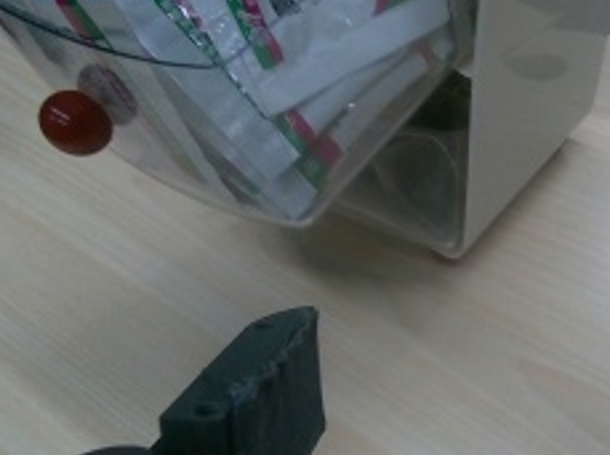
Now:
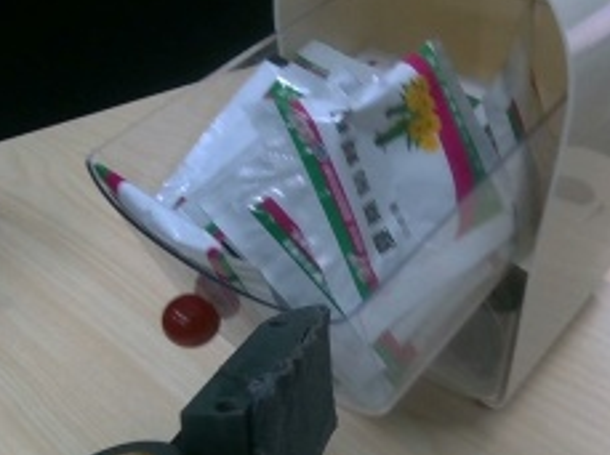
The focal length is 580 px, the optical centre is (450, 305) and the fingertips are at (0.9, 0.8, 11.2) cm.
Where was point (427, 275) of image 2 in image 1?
[342, 52]
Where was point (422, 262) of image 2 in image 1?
[334, 35]
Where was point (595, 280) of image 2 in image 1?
[561, 138]
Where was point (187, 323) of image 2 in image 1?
[69, 123]
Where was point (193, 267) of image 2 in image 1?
[51, 32]
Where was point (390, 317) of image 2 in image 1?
[298, 95]
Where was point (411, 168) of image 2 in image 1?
out of view
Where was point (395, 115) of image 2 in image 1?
out of view
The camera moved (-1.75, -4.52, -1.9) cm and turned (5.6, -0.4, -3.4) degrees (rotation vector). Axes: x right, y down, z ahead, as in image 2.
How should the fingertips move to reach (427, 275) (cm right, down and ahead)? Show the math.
Same point in image 1: (342, 52)
Lens distortion: small
Without the rotation = (342, 52) rotated by (-5.6, 0.4, 3.4) degrees = (363, 112)
Disparity in y = 112 - 275 = -163 px
Pixels from centre = 112 - 305 = -193 px
Depth = (focal length * move down - pixels from centre * move ahead) / disparity = (580 * (-4.52) - (-193) * (-1.9)) / (-163) = (-2621.6 - 366.7) / (-163) = -2988.3 / (-163) = 18.3 cm
Right of the camera = (x - centre x) * depth / focal length = (427 - 450) * 18.3 / 580 = -0.7 cm
Down from the camera = (y - centre y) * depth / focal length = (275 - 305) * 18.3 / 580 = -0.9 cm
From the fingertips = (right, down, depth) - fingertips = (-0.7, -0.9, 18.3) - (0.9, 0.8, 11.2) = (-1.6, -1.7, 7.1) cm
Would closing now pinch that exact spot? no
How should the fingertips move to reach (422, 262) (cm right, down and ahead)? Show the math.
Same point in image 1: (334, 35)
Lens distortion: small
Without the rotation = (334, 35) rotated by (-5.6, 0.4, 3.4) degrees = (357, 96)
Disparity in y = 96 - 262 = -166 px
Pixels from centre = 96 - 305 = -209 px
Depth = (focal length * move down - pixels from centre * move ahead) / disparity = (580 * (-4.52) - (-209) * (-1.9)) / (-166) = (-2621.6 - 397.1) / (-166) = -3018.7 / (-166) = 18.2 cm
Right of the camera = (x - centre x) * depth / focal length = (422 - 450) * 18.2 / 580 = -0.9 cm
Down from the camera = (y - centre y) * depth / focal length = (262 - 305) * 18.2 / 580 = -1.3 cm
From the fingertips = (right, down, depth) - fingertips = (-0.9, -1.3, 18.2) - (0.9, 0.8, 11.2) = (-1.8, -2.1, 7.0) cm
Would closing now pinch that exact spot? no
